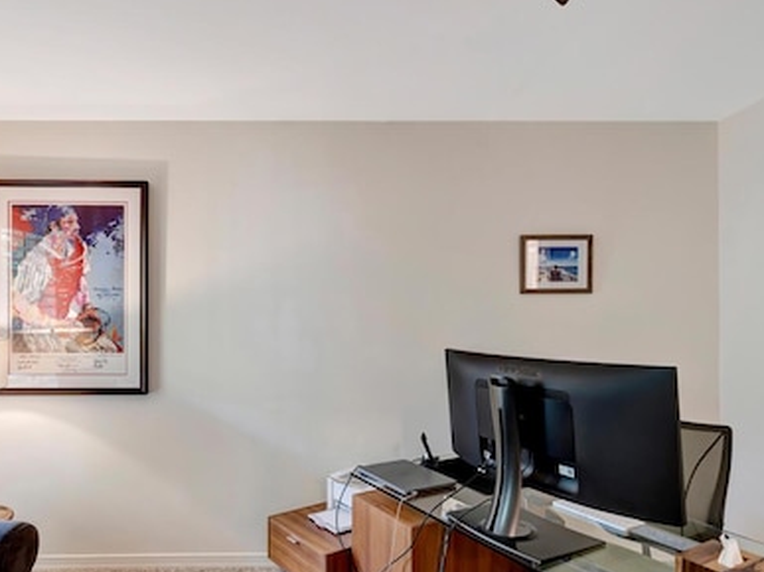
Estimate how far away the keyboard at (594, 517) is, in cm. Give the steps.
Opposite edges: (551, 503), (638, 526)
Actual span ≈ 30.8 cm
Span in pixels = √((638 - 551)² + (526 - 503)²) = 90 px
Focal length ≈ 510 px
Distance = focal length × actual span / span in pixels = 510 × 30.8 / 90 = 174.5 cm
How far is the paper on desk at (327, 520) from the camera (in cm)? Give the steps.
Opposite edges: (307, 516), (352, 516)
Actual span ≈ 20.3 cm
Span in pixels = 352 - 307 = 45 px
Distance = focal length × actual span / span in pixels = 510 × 20.3 / 45 = 230.1 cm
